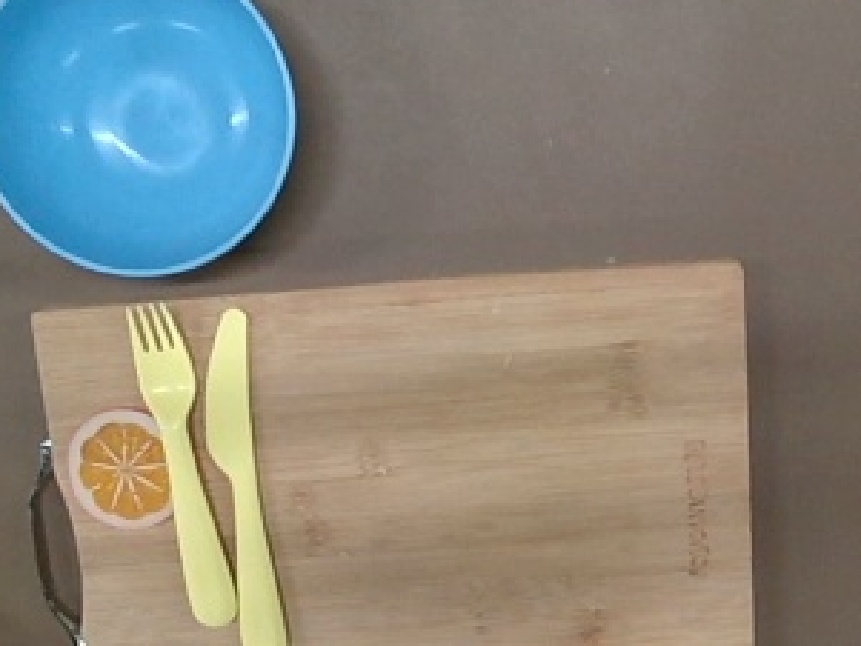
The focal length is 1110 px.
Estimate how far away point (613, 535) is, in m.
0.534
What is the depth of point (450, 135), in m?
0.511
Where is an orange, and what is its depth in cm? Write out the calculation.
Position in the image: (118, 478)
Opposite edges: (120, 410), (120, 527)
Size in the image = 527 − 410 = 117 px
True size ≈ 5.6 cm
Depth = focal length × true size / size in the image = 1110 × 5.6 / 117 = 53.1 cm
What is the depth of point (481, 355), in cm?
51.6
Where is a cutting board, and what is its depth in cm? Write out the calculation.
Position in the image: (504, 458)
Opposite edges: (78, 543), (749, 494)
Size in the image = √((749 − 78)² + (543 − 494)²) = 673 px
True size ≈ 32.2 cm
Depth = focal length × true size / size in the image = 1110 × 32.2 / 673 = 53.1 cm
